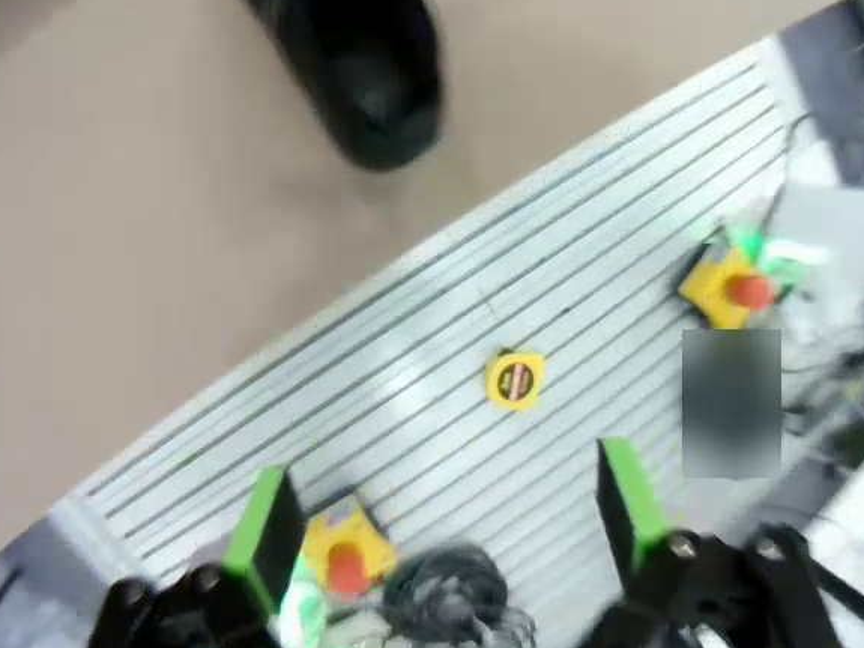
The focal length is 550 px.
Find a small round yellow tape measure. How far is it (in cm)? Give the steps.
Position in the image: (514, 379)
Endpoints: (514, 352), (514, 411)
Span in the image = 411 − 352 = 59 px
Physical span ≈ 6.0 cm
Depth = focal length × physical span / span in the image = 550 × 6.0 / 59 = 55.9 cm
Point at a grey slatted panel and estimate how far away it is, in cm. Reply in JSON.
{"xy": [588, 244], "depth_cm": 55.7}
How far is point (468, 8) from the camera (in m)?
0.352
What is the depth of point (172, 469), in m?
0.495
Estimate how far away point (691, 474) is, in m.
0.654
